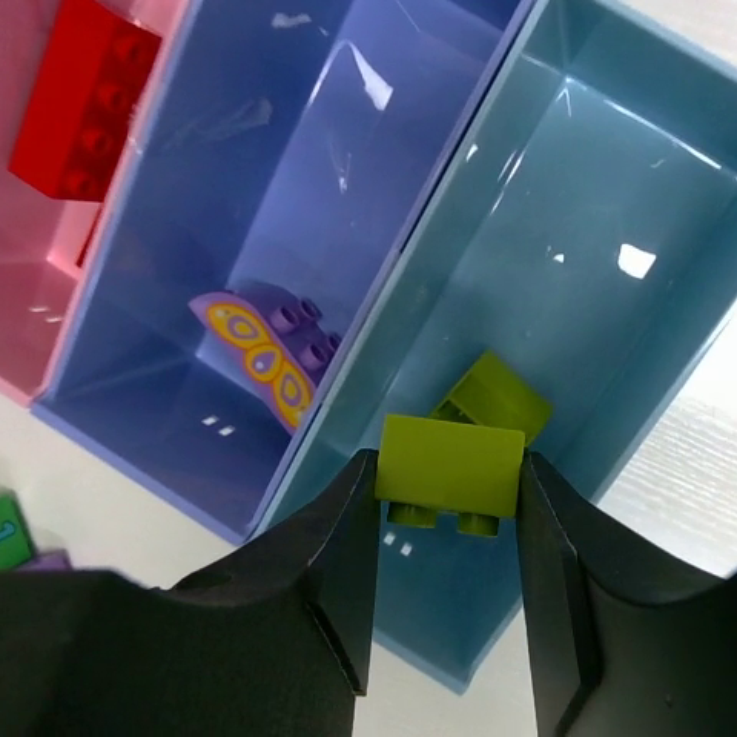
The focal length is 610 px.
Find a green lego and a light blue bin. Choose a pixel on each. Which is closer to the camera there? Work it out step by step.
Green lego: pixel (436, 467), depth ≈ 13.1 cm
Light blue bin: pixel (627, 183), depth ≈ 19.7 cm
Comparison: 13.1 < 19.7
Closer to the camera: green lego
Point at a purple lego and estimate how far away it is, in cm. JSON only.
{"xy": [269, 326], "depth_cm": 19.7}
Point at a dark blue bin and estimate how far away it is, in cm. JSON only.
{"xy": [306, 123], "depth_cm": 21.2}
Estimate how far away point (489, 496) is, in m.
0.130
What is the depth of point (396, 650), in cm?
16.7
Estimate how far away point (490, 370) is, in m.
0.208
